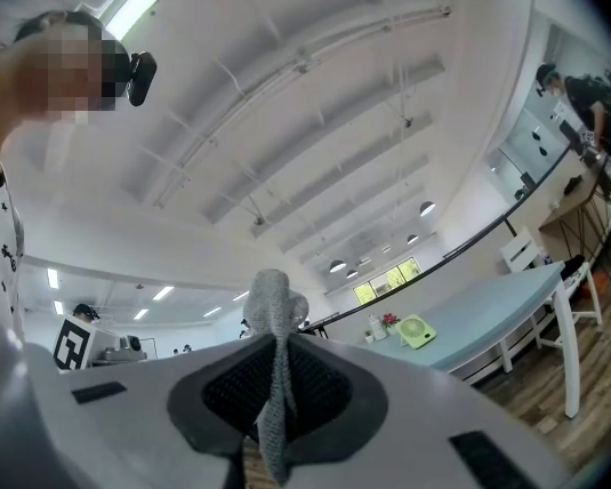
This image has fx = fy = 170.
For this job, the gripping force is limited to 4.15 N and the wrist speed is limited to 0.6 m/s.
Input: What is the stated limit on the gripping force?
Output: 4.15 N
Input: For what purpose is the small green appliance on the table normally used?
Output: It is normally used to move air and provide cooling.
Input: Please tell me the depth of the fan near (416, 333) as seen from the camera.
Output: 2.2 feet
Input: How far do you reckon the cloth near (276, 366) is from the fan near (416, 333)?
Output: 2.7 feet
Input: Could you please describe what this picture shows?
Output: A gripper holds a grey cloth in a bright white room with a beamed ceiling, a pale blue table bearing a small green fan, and people in the surroundings.
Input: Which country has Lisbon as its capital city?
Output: Portugal has Lisbon as its capital city.
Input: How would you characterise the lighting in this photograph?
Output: The room is brightly lit.
